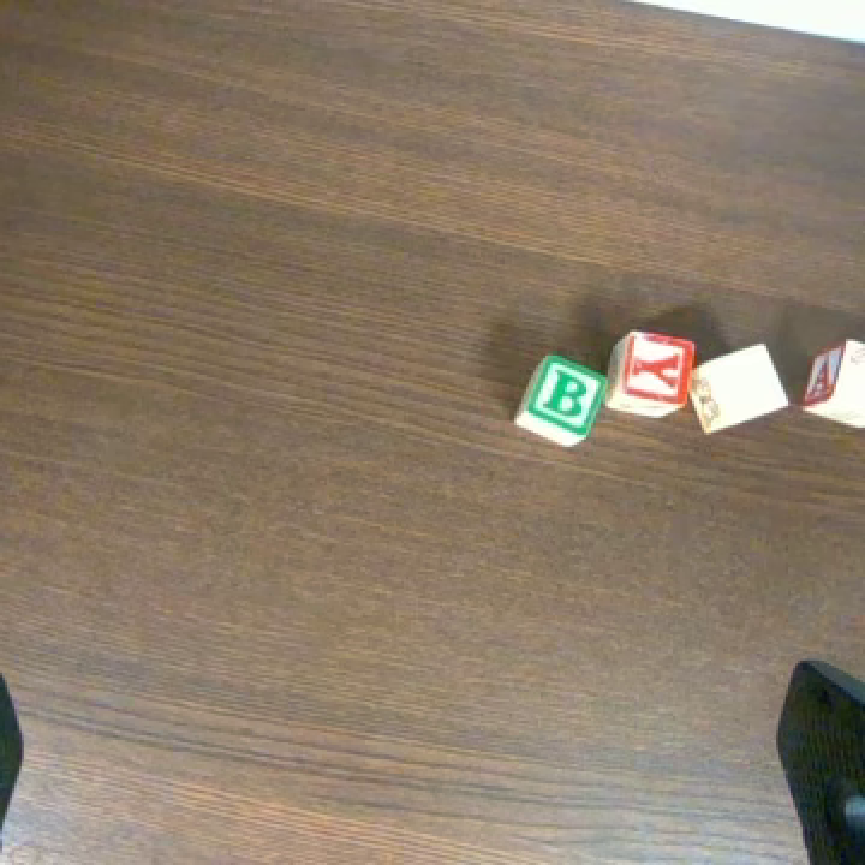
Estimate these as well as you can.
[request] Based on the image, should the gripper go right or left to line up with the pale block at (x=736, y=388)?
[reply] right
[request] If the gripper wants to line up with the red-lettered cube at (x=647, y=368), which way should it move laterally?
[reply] right
